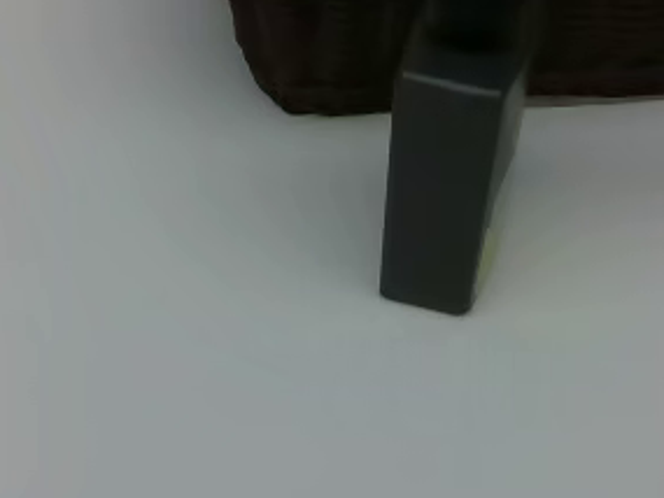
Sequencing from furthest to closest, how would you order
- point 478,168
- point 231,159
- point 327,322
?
point 231,159, point 327,322, point 478,168

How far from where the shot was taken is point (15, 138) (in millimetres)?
538

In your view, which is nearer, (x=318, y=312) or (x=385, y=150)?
(x=318, y=312)

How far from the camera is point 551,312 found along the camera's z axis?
49.0 centimetres

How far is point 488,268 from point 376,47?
0.090m

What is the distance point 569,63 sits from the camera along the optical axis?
1.781ft

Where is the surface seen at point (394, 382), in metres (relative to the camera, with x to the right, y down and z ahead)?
(0.021, 0.044, 0.466)

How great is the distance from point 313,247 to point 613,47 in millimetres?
138

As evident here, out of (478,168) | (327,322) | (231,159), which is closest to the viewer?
(478,168)

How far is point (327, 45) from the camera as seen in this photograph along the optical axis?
51.6cm

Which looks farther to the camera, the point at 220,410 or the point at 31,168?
the point at 31,168

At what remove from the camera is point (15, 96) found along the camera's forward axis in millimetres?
554

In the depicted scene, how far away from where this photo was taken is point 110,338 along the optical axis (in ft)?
1.557

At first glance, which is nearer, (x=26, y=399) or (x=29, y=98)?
(x=26, y=399)

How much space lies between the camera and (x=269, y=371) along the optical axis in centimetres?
46.8

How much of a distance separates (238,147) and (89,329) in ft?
0.334

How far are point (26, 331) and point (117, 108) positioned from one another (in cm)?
11.4

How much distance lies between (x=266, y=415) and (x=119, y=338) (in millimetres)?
59

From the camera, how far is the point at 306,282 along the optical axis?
494 millimetres

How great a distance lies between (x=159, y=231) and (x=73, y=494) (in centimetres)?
11.3

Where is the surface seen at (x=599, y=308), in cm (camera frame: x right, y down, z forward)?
(9.2, 2.1, 49.2)

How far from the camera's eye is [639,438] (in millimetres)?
455

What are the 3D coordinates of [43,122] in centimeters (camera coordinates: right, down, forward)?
(-11.1, -4.9, 54.5)
